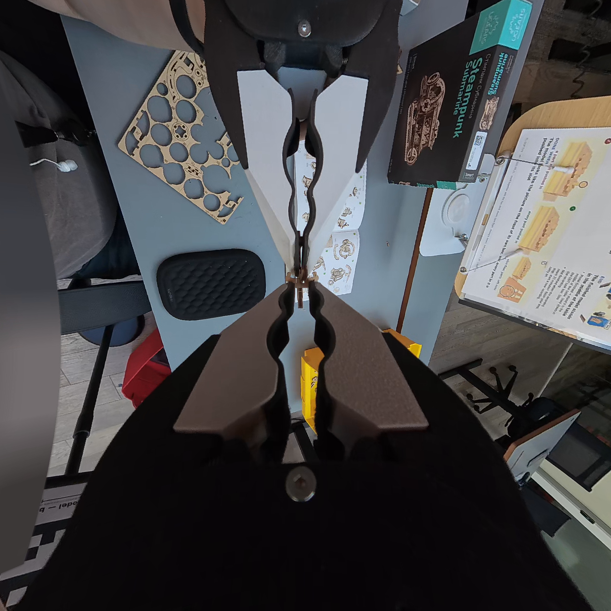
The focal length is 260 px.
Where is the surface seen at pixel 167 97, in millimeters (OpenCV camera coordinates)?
(-182, -274, 338)

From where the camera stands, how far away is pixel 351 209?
0.496 meters

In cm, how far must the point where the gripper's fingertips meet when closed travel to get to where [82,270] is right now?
58.9

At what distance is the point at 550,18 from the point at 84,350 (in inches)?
105.32

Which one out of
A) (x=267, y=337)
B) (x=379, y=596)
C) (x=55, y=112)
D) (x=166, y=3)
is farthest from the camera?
(x=55, y=112)

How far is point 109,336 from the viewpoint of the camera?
103.0 centimetres

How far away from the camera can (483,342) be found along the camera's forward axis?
2.480 meters

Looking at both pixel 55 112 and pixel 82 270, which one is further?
pixel 82 270

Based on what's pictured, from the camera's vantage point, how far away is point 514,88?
20.63 inches

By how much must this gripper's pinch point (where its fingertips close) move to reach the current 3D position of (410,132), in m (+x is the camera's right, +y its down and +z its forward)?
(0.181, -0.283, 0.285)

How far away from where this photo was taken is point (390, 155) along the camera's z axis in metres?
0.491

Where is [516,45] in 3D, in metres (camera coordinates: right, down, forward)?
(0.255, -0.313, 0.309)

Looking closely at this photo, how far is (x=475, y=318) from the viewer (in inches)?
87.57

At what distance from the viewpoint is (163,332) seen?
0.485 metres

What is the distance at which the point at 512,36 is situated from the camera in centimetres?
30.3

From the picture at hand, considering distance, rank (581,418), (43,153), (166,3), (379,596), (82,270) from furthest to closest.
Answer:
1. (581,418)
2. (82,270)
3. (43,153)
4. (166,3)
5. (379,596)

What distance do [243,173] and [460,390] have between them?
124.67 inches

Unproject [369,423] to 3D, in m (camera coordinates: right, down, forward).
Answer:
(0.016, 0.030, 0.065)

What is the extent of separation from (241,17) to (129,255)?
21.87 inches

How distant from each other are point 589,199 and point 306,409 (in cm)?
65.8

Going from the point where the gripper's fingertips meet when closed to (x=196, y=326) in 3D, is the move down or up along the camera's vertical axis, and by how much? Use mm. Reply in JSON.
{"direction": "down", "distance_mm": 54}

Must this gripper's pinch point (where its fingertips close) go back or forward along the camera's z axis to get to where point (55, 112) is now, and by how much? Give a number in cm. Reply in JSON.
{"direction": "forward", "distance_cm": 17.4}

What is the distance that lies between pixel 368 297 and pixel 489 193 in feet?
1.008

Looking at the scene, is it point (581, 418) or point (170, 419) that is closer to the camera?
point (170, 419)

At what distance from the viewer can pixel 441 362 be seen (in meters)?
2.349

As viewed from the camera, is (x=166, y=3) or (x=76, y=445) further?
(x=76, y=445)

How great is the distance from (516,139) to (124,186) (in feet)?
1.986
